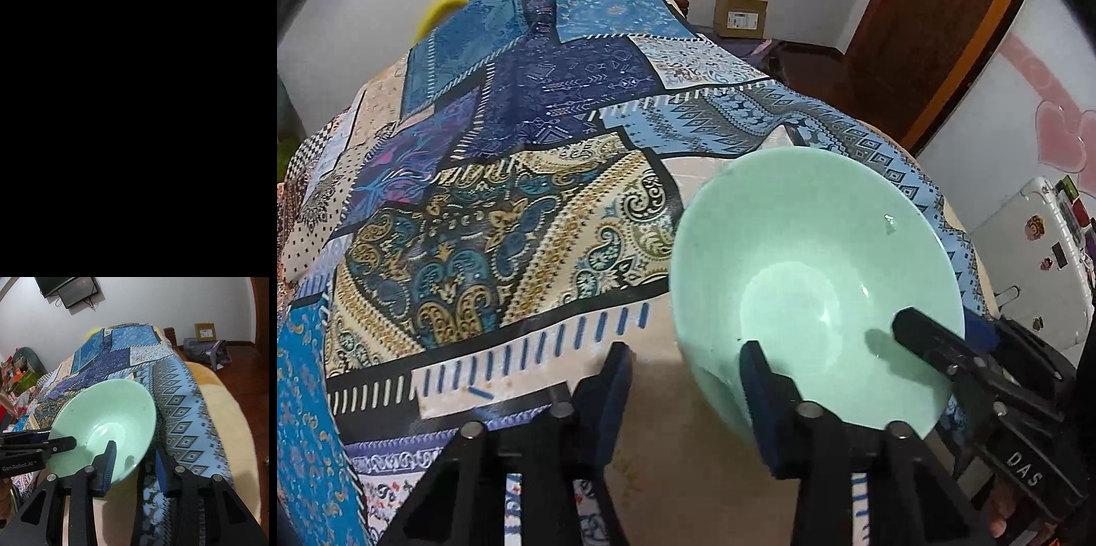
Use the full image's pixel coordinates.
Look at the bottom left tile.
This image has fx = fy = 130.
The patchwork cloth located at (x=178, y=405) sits 13.3 centimetres from the camera.
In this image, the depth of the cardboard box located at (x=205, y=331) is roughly 89.5 centimetres.
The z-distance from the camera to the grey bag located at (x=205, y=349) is 97.3 centimetres.
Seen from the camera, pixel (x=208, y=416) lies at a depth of 10.8 centimetres.
